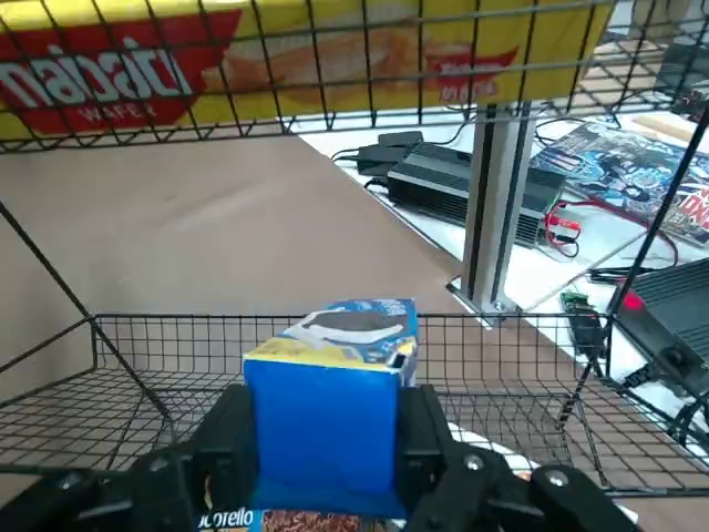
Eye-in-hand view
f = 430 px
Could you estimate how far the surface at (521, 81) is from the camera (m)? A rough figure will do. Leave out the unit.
0.11
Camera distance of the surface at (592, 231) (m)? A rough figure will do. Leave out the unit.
0.61
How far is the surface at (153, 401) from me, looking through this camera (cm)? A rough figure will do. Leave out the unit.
44
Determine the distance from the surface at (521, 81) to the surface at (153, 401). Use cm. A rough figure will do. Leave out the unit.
45
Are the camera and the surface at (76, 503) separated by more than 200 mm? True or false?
false
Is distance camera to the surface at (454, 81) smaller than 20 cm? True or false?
true
